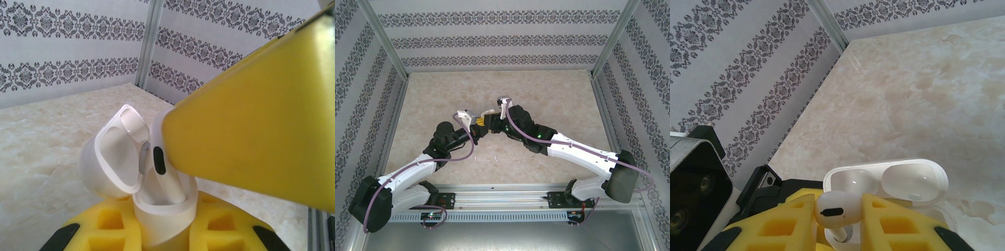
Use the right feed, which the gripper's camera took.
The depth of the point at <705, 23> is 0.510 m.
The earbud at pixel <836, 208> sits 0.079 m from the camera.
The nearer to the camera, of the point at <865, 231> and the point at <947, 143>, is the point at <865, 231>.
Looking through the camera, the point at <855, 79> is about 0.620 m away.
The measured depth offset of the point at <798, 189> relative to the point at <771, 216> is 0.059 m.
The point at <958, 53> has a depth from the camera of 0.457 m.
